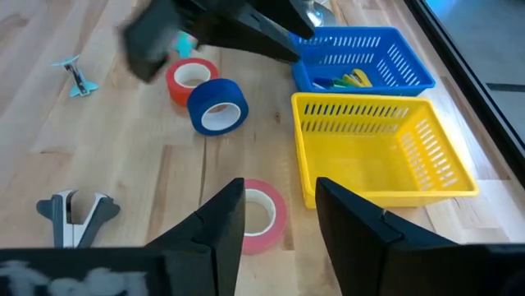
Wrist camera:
Getting the fingertips onto the red tape roll near (x=190, y=69) requires moving 9.8cm left, 3.0cm up and 24.5cm forward.
The along-axis distance from the fingertips to the yellow tray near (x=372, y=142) works out to 20.1cm.
The along-axis distance from the fingertips to the blue roll near (x=217, y=94) works out to 16.4cm.
